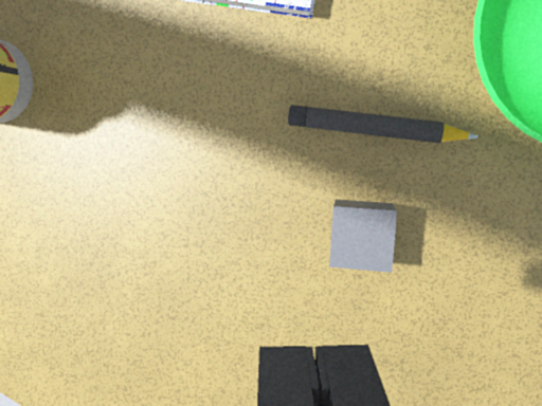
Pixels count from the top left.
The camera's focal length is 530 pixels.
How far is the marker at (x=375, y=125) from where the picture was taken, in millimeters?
That's 313 millimeters.
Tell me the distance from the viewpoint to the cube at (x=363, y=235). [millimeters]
The depth is 299 millimeters.
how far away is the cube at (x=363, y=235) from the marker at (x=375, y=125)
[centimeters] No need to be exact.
Best guess: 7 centimeters.
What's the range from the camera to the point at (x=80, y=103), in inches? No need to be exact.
Looks like 14 inches.
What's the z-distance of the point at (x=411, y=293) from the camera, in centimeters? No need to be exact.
33 centimeters or so.
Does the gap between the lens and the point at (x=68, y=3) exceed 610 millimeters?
nope
